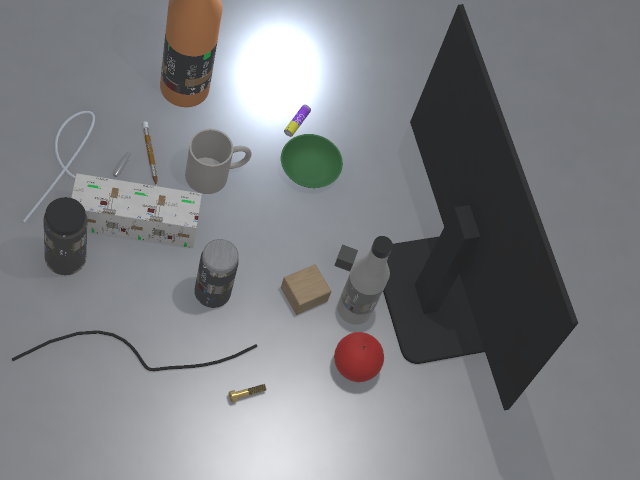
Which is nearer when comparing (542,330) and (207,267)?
(542,330)

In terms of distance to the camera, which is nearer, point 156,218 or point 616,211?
point 156,218

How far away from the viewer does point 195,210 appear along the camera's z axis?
7.274ft

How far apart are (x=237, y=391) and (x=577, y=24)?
3.367ft

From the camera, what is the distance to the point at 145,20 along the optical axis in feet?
8.088

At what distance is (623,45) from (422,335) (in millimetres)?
771

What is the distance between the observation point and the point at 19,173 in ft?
7.475

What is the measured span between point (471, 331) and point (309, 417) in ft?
1.042

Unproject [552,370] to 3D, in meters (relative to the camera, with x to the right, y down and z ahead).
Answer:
(0.388, 0.218, 2.270)

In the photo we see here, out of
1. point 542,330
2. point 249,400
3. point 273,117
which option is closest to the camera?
point 542,330

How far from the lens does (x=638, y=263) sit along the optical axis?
2.396m

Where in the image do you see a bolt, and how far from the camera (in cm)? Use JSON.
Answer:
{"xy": [246, 392], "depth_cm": 214.7}

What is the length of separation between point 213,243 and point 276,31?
552 millimetres

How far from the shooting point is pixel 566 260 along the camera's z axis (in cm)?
237.4

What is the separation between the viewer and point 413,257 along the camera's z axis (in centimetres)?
231.6

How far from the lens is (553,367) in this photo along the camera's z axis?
2.273m

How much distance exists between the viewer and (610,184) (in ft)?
8.086

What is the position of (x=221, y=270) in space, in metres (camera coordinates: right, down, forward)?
(-0.152, 0.047, 2.102)
